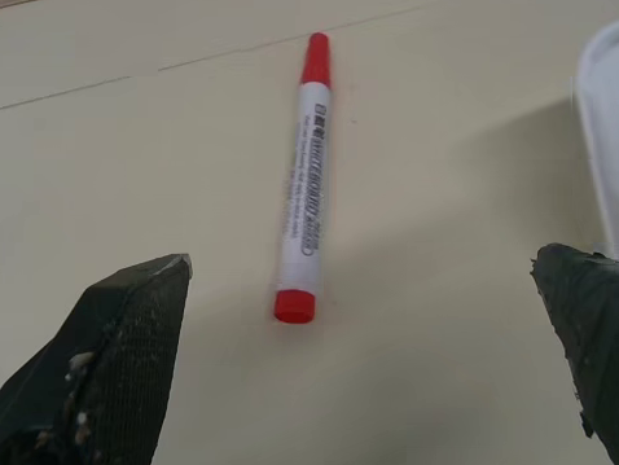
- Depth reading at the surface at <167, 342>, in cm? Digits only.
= 9
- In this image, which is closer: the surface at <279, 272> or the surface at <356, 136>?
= surface at <279, 272>
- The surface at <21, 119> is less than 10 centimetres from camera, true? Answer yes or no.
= no
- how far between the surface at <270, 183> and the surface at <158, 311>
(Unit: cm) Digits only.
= 13
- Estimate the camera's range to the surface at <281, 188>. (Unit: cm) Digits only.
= 21
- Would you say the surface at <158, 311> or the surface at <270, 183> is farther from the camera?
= surface at <270, 183>
